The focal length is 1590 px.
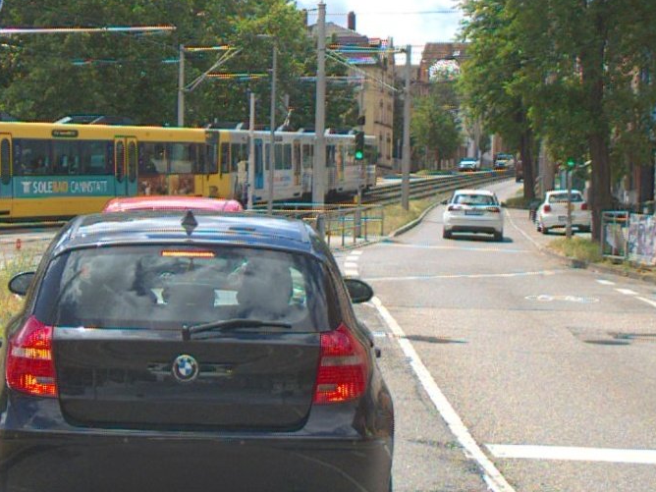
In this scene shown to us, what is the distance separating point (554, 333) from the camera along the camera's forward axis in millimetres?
18423

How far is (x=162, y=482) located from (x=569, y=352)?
427 inches

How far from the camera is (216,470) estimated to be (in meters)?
6.12

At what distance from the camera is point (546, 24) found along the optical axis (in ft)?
134

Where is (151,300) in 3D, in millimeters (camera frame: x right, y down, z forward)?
(-848, 255, 7617)

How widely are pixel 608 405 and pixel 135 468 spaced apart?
690 cm

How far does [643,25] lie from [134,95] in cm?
4202

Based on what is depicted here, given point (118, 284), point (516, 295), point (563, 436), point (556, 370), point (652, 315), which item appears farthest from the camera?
point (516, 295)

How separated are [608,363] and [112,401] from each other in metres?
9.96

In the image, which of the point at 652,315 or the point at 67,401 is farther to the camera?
the point at 652,315

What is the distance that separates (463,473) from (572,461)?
0.86 metres

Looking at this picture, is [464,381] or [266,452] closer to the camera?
[266,452]

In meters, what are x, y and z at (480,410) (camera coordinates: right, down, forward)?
(1.10, 1.15, 11.98)

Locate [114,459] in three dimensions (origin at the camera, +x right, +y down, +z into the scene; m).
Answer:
(-0.80, 0.76, 5.91)

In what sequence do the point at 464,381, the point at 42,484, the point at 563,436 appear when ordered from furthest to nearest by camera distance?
the point at 464,381 > the point at 563,436 > the point at 42,484

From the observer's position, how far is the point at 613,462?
32.1 feet

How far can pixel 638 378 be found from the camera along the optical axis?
14243mm

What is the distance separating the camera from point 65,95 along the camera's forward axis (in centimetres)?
7313

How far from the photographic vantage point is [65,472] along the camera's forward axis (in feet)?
19.7

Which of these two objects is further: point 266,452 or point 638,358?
point 638,358

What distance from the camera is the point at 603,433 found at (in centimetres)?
1081

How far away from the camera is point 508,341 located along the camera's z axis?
687 inches

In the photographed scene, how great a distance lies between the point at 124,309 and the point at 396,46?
204ft
